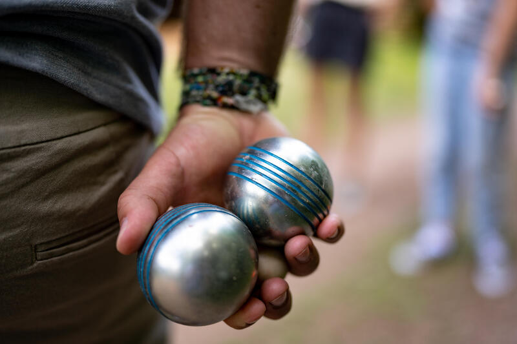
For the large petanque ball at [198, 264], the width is 2.9 in.
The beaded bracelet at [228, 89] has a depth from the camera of 20.2 in.
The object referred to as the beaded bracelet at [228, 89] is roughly 2.5 in long.
